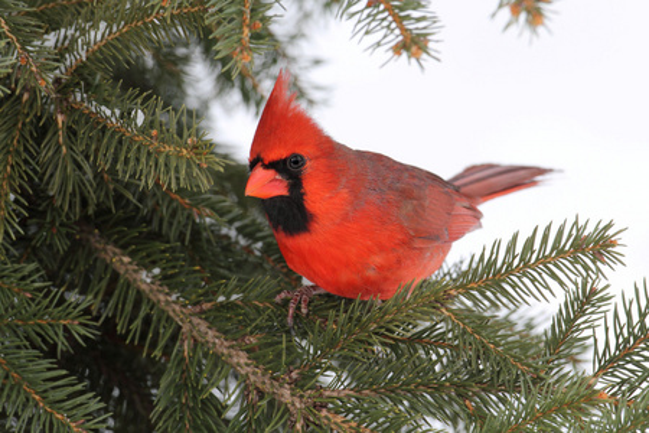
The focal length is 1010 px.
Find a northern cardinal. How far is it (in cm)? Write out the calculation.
Position in the image: (361, 205)
Endpoints: (251, 173), (479, 225)
Apparent size = sqrt((479 - 251)^2 + (225 - 173)^2) = 234 px
True size ≈ 11.3 cm
Depth = focal length * true size / apparent size = 1010 * 11.3 / 234 = 48.8 cm
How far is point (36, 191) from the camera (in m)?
0.446
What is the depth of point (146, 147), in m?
0.393
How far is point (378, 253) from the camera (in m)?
0.485
